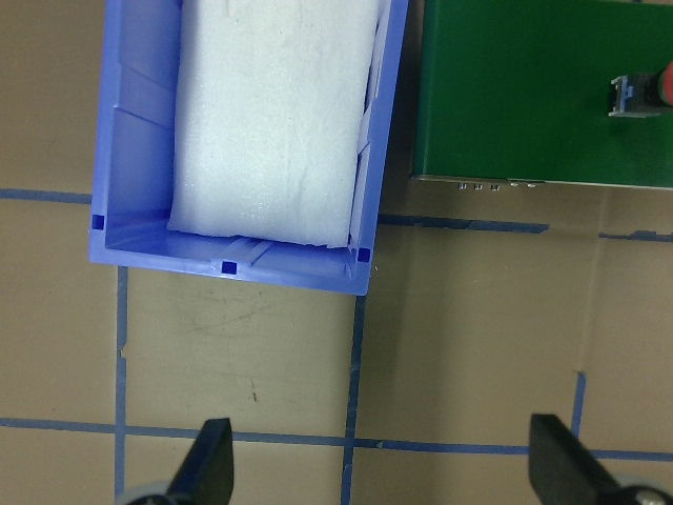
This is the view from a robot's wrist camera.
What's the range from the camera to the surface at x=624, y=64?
40.1 centimetres or so.
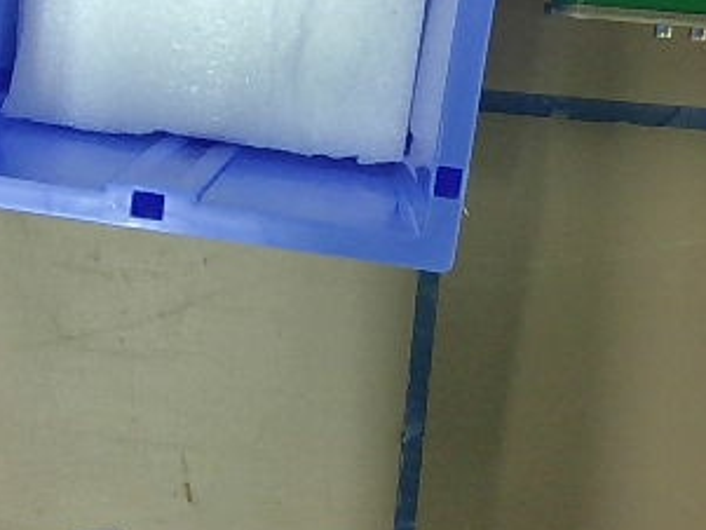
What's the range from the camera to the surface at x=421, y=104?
42.1 centimetres or so.
